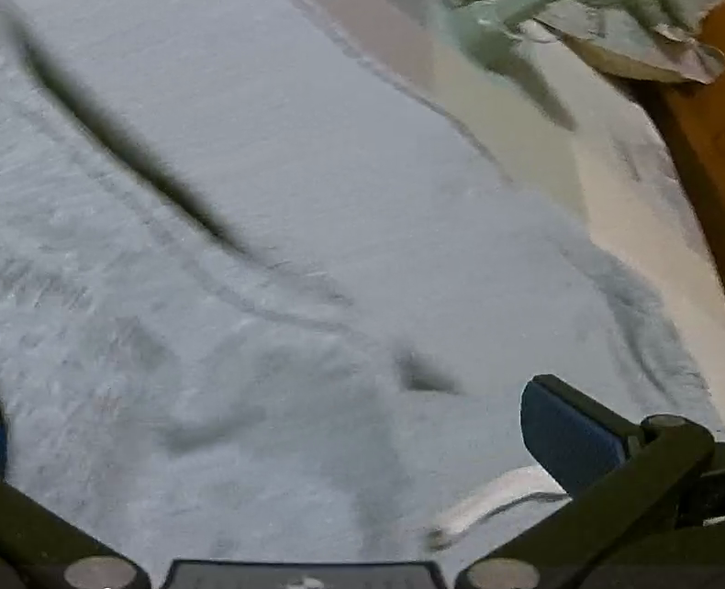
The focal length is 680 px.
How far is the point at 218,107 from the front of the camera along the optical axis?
29.5cm

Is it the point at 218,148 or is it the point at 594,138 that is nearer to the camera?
the point at 218,148

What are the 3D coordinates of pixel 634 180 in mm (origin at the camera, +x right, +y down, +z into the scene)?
(299, -118, 702)

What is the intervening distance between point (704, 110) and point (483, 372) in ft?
2.61

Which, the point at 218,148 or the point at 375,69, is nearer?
the point at 218,148

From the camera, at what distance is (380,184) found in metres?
0.35

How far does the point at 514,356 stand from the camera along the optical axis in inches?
13.48

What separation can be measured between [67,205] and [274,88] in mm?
200

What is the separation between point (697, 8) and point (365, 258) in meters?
0.90

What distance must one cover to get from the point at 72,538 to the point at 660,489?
65 millimetres

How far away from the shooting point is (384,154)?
1.205 ft

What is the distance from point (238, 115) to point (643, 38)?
80.1 cm

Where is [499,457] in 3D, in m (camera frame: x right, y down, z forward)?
(0.055, 0.065, 0.263)

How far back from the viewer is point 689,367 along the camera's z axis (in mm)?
447

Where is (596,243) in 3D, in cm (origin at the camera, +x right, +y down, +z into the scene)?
(18.4, -3.7, 51.8)

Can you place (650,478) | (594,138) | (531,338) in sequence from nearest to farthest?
(650,478) < (531,338) < (594,138)

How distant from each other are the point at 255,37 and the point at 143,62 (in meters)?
0.09

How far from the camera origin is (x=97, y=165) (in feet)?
0.54

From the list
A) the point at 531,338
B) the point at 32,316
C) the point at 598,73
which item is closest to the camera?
the point at 32,316

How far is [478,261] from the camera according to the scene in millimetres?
371

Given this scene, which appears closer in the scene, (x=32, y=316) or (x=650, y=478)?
(x=650, y=478)

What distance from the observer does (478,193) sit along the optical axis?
0.41 meters

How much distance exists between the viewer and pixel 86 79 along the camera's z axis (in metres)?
0.25
